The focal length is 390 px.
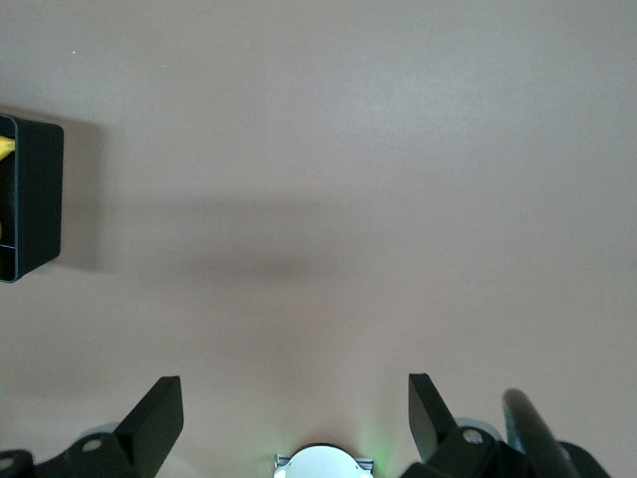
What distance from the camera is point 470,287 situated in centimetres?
63.1

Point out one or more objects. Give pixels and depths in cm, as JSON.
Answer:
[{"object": "box", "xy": [35, 199], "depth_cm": 56.9}]

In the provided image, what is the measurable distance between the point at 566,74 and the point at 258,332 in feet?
2.045

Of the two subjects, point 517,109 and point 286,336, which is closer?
point 517,109

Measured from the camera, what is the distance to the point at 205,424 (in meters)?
0.726

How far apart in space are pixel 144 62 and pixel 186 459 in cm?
72.0

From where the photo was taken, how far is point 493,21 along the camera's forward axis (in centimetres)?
53.7

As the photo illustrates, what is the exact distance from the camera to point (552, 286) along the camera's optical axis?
2.039 ft

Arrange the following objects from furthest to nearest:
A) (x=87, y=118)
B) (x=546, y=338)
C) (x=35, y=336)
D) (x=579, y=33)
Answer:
(x=35, y=336) → (x=546, y=338) → (x=87, y=118) → (x=579, y=33)

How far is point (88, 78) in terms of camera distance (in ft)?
1.931

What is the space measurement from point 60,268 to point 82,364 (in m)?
0.189

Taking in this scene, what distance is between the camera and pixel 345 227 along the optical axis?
0.619m

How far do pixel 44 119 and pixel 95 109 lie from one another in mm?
88

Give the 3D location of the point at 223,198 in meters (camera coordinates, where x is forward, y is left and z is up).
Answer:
(0.620, 0.157, 0.067)

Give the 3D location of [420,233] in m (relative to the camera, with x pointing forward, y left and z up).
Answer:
(0.614, -0.159, 0.011)

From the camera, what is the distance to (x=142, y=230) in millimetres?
642

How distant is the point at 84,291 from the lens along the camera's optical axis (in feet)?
2.215

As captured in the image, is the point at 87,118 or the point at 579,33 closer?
the point at 579,33
